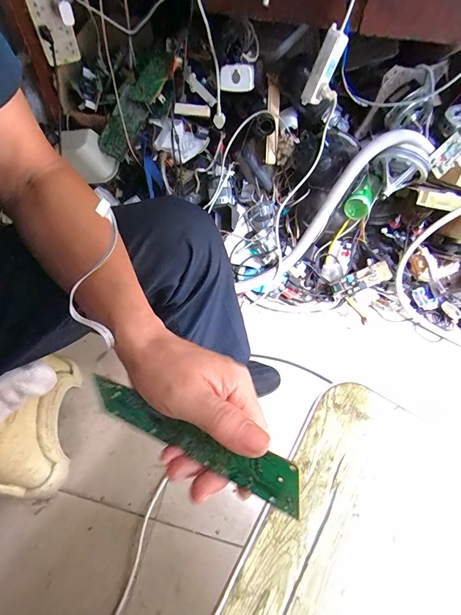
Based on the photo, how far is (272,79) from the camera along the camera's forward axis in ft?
2.923

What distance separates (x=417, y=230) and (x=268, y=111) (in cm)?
56.2

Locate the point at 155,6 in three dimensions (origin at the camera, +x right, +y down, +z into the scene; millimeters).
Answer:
(-175, -701, 717)

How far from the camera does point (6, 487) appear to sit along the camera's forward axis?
1.811ft

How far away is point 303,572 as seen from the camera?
0.215 m

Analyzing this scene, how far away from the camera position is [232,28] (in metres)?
0.743

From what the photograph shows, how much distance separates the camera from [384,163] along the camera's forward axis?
2.757 ft

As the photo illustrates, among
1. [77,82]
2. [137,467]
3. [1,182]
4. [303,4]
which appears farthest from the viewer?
[77,82]

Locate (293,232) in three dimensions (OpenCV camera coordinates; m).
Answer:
(0.211, -0.255, 1.040)

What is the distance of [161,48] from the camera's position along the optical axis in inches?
29.79

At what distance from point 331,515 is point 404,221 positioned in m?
0.903

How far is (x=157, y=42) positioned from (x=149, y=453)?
0.965 metres

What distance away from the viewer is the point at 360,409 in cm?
29.0

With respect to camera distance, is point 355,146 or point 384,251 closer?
point 355,146

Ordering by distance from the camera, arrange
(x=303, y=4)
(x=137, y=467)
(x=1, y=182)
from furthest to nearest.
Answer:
(x=303, y=4)
(x=137, y=467)
(x=1, y=182)

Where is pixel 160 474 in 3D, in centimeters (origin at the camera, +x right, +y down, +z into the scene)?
(-14.6, 35.0, 64.4)

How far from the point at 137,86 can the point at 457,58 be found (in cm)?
78.9

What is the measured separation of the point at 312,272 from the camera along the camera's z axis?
3.268 ft

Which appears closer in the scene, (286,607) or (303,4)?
(286,607)

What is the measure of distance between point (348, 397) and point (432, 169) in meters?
0.811

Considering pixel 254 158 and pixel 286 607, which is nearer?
pixel 286 607

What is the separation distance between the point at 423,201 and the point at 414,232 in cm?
12.9

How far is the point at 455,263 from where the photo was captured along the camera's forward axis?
928 millimetres
